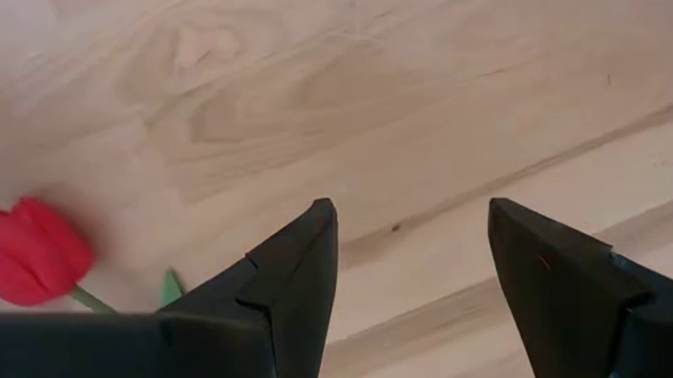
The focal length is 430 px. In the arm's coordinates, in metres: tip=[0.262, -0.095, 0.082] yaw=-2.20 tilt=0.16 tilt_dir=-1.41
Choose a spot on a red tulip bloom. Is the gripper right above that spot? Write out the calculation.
Red tulip bloom: at (28, 253)
Where the gripper would land: (371, 141)
Offset right in the picture ≈ -0.145 m
Offset up in the picture ≈ -0.039 m
Picture right, in the arm's axes = (cos(yaw), sin(yaw)) = (cos(-2.20), sin(-2.20)) = (-0.589, -0.808)
Picture up, in the arm's axes = (-sin(yaw), cos(yaw)) = (0.808, -0.589)
Move = offset right × picture right + offset up × picture up = -0.145 × (-0.589, -0.808) + (-0.039) × (0.808, -0.589) = (0.054, 0.140) m
New position = tip + move = (0.262, -0.095) + (0.054, 0.140) = (0.316, 0.045) m
Distance to move = √(0.054² + 0.140²) = 0.150 m
Lined up (within 0.02 m)? 0.150 ≥ 0.02, so no
